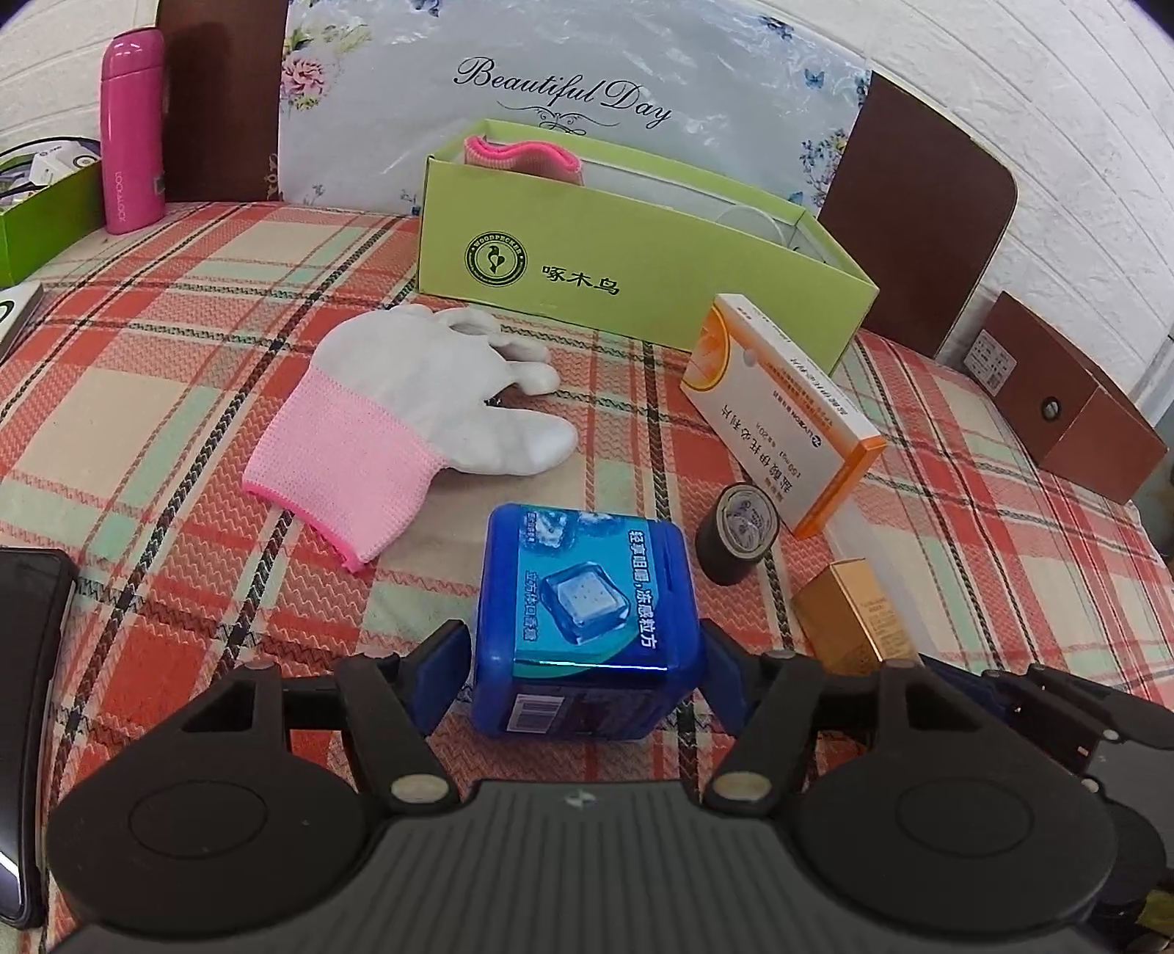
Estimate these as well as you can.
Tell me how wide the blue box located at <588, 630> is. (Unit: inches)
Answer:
2.1 in
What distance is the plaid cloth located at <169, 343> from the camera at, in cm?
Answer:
23.1 cm
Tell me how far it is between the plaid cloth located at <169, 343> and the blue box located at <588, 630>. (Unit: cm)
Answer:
27.9 cm
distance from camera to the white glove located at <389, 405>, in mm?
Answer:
193 mm
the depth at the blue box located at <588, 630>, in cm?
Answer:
12.6 cm
